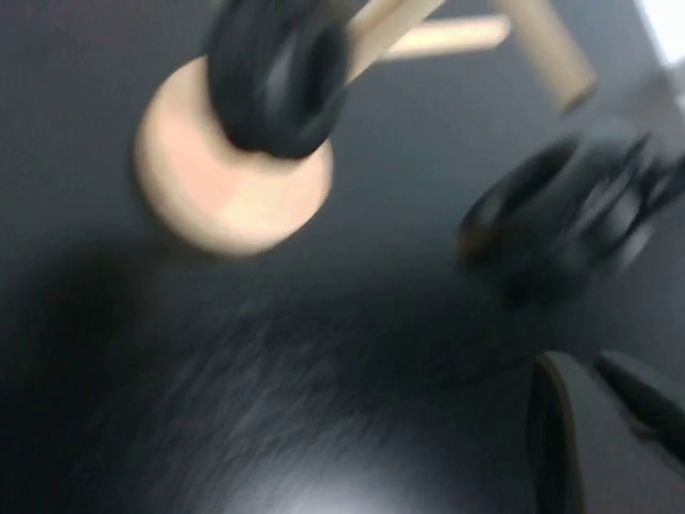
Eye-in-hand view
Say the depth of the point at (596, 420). approximately 0.088 m
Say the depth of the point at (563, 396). approximately 0.096 m
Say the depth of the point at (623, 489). approximately 0.069 m
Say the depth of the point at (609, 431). approximately 0.085 m
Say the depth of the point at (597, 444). approximately 0.081 m
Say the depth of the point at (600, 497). approximately 0.067 m
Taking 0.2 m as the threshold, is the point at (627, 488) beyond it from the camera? no
